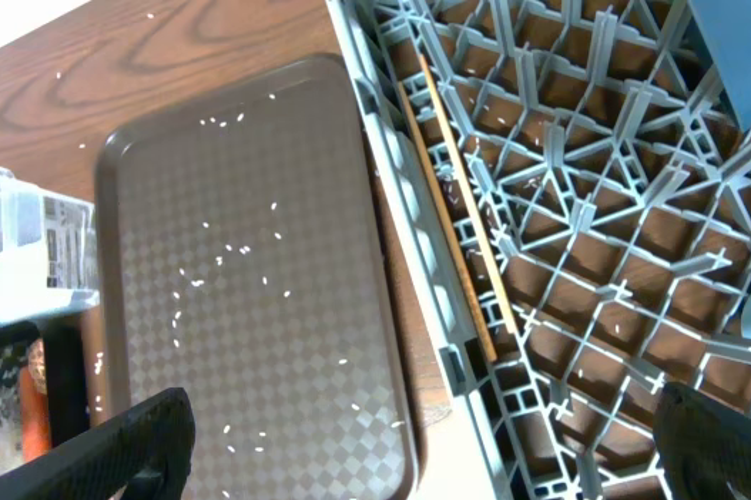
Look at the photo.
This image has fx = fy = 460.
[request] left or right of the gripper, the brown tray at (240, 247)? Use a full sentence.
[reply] In this image, the brown tray at (240, 247) sits on the gripper's left.
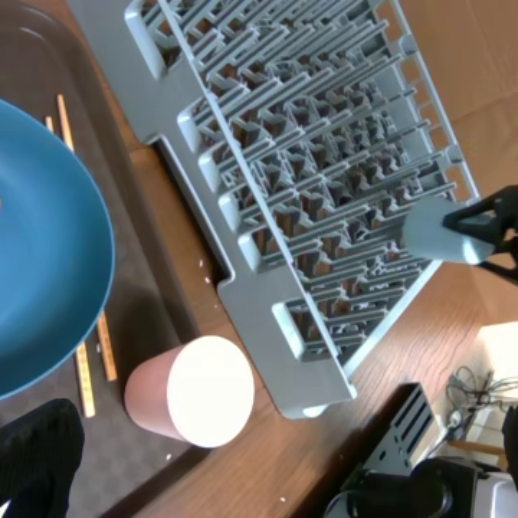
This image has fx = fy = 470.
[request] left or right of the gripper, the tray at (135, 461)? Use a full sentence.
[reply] In this image, the tray at (135, 461) sits on the gripper's left.
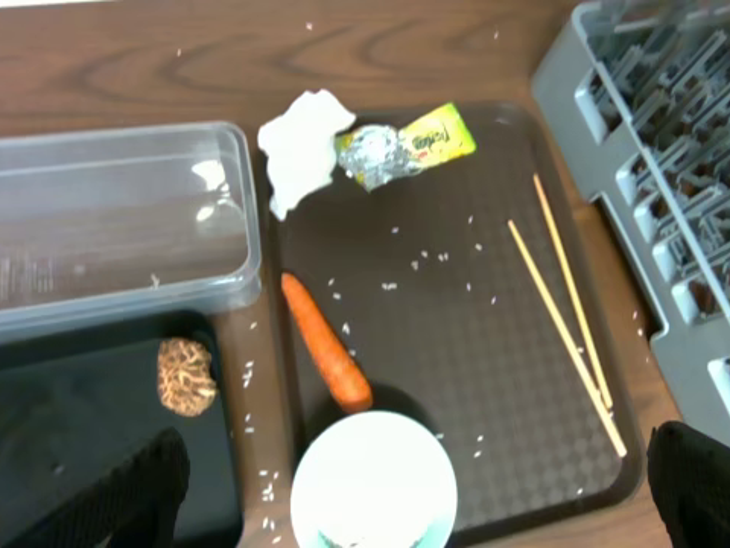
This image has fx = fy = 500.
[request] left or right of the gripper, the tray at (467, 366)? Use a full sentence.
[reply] In this image, the tray at (467, 366) sits on the gripper's right.
